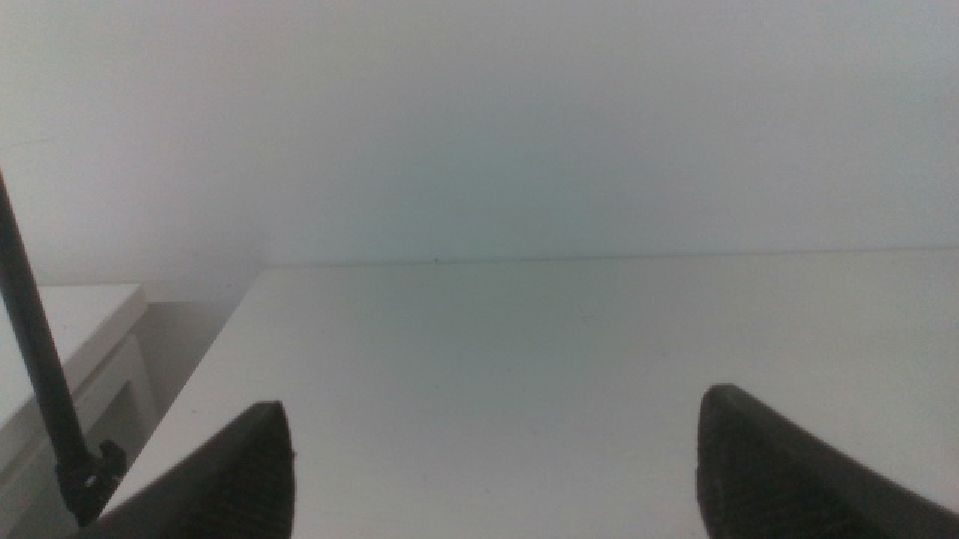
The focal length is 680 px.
Locate a thin dark rod with one point. <36, 360>
